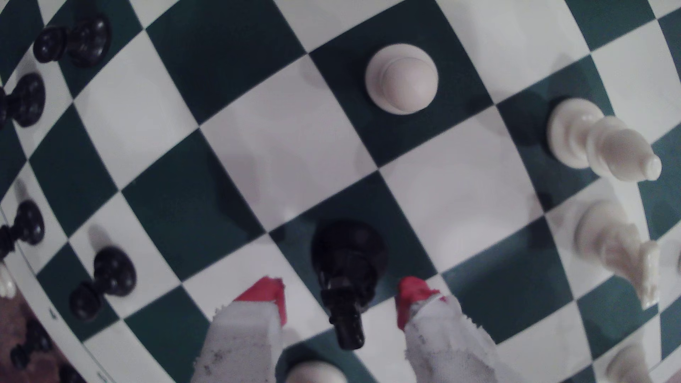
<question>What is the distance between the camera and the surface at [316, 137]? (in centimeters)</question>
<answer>11.9 cm</answer>
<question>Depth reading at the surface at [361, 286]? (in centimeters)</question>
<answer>10.6 cm</answer>
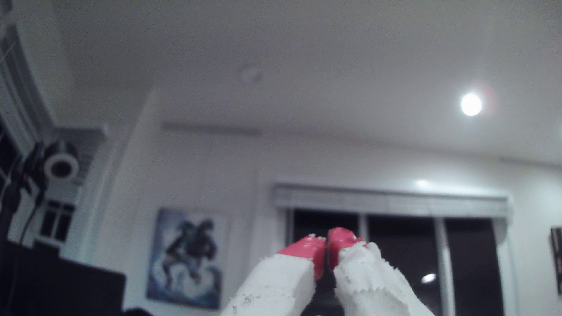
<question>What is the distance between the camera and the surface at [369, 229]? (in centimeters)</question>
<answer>156.7 cm</answer>
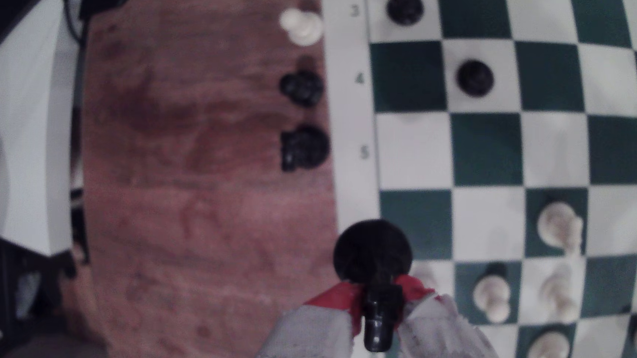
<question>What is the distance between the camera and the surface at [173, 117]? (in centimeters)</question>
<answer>25.4 cm</answer>
